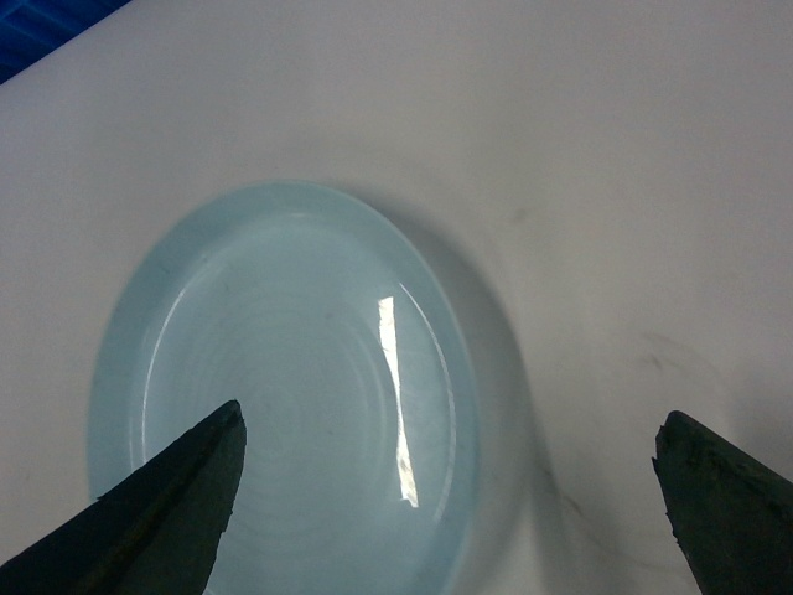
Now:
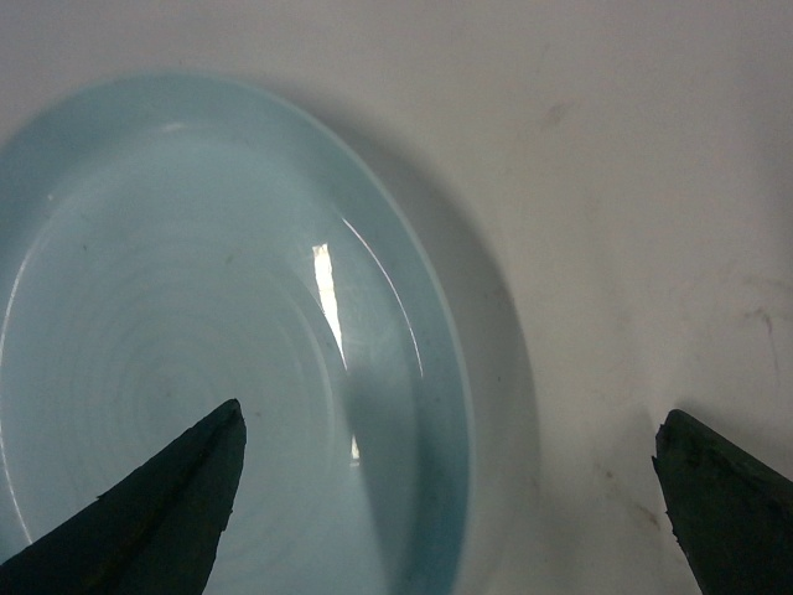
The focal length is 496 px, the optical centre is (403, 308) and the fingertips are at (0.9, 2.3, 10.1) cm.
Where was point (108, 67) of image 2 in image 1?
[231, 180]
